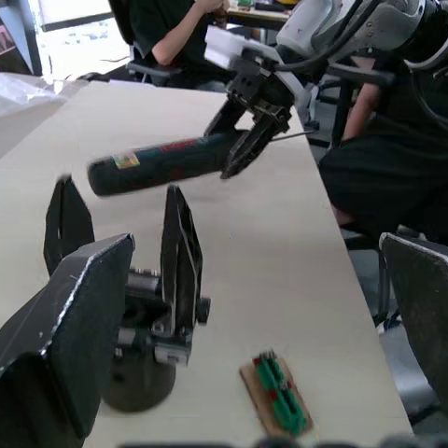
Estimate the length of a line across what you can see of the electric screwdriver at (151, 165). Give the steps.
Real size ≈ 13.6 cm
Opposite edges: (89, 180), (231, 148)
Size in pixels = √((231 - 89)² + (180 - 148)²) = 146 px
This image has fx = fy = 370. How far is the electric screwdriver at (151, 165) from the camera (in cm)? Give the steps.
Distance from the camera = focal length · real size / size in pixels = 370 · 13.6 / 146 = 34.5 cm
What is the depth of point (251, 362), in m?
0.246
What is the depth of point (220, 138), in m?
0.364
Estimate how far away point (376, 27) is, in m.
0.328
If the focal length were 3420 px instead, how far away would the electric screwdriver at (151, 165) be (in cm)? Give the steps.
Distance from the camera = focal length · real size / size in pixels = 3420 · 13.6 / 146 = 318.6 cm
